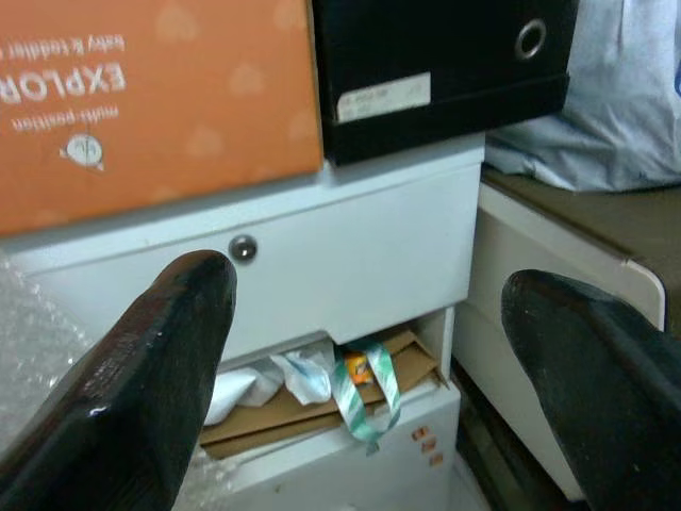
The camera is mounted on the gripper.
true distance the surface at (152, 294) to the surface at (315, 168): 0.256 metres
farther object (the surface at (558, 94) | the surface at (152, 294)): The surface at (558, 94)
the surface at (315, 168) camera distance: 0.321 metres
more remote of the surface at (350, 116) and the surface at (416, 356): The surface at (416, 356)
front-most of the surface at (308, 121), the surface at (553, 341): The surface at (553, 341)
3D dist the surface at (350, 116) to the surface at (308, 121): 0.030 metres
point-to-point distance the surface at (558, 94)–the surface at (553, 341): 0.349 metres
